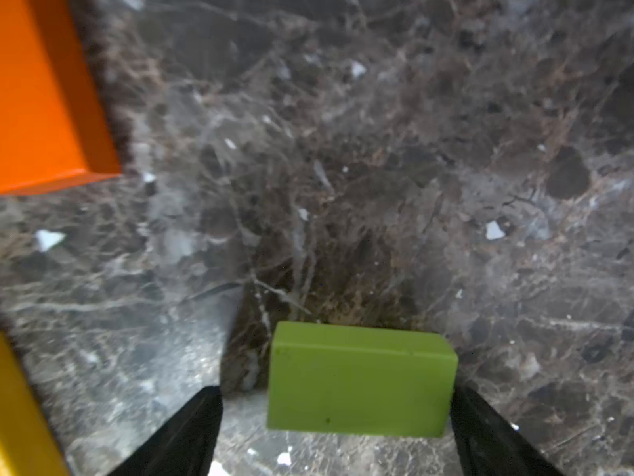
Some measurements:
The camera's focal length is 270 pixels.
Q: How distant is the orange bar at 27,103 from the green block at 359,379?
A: Approximately 11.2 cm.
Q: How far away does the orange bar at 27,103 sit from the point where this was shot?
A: Roughly 7.4 cm.
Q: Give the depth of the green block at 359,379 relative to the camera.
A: It's about 8.0 cm away.
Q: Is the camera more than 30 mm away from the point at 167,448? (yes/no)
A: yes
